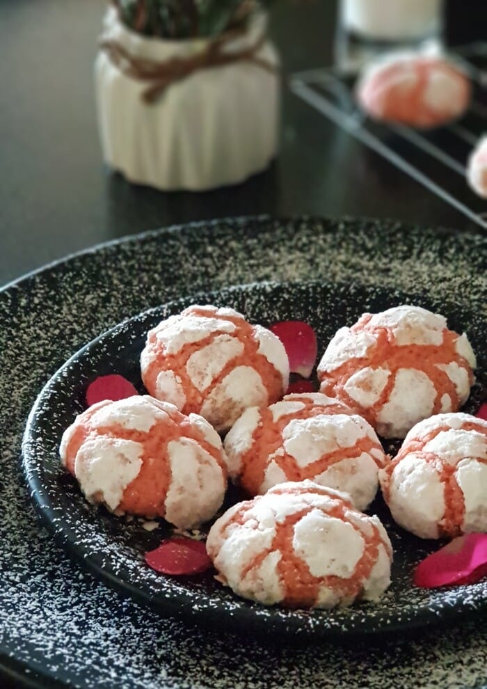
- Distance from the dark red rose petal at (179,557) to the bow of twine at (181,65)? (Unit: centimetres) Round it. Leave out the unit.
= 25
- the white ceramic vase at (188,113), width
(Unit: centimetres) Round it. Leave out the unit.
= 7
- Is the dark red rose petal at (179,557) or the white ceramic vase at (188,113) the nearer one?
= dark red rose petal
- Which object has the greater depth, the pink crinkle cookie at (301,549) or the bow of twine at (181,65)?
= bow of twine
